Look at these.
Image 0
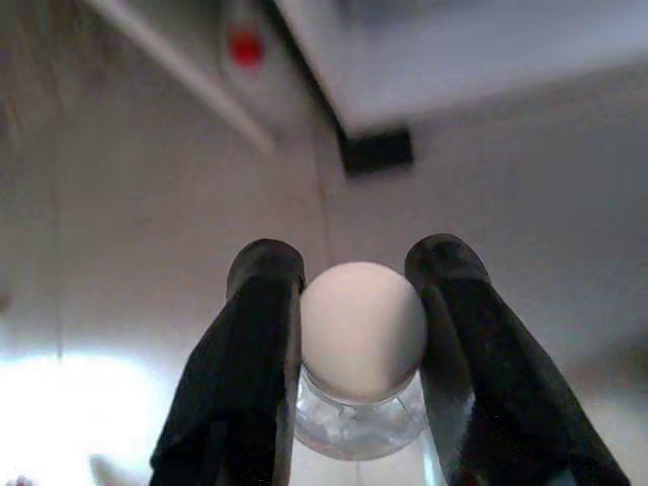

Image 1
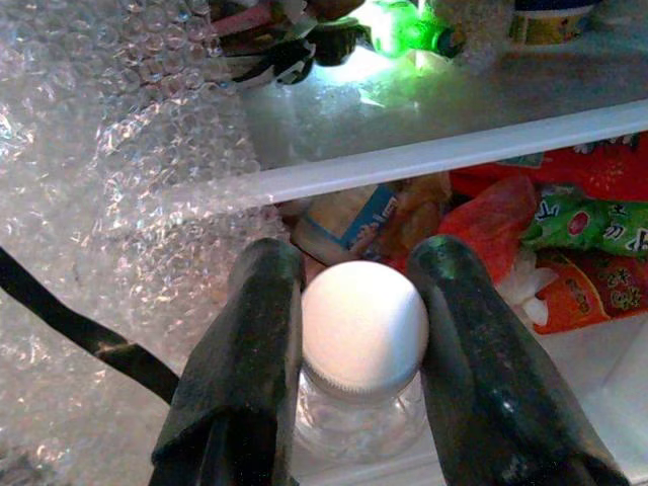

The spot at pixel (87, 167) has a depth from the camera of 6.0 inches.
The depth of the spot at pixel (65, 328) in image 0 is 31.3 inches.
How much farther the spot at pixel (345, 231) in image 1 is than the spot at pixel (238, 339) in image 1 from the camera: 13.8 inches.
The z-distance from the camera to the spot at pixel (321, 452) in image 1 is 4.5 inches.
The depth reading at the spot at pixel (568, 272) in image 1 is 15.8 inches.
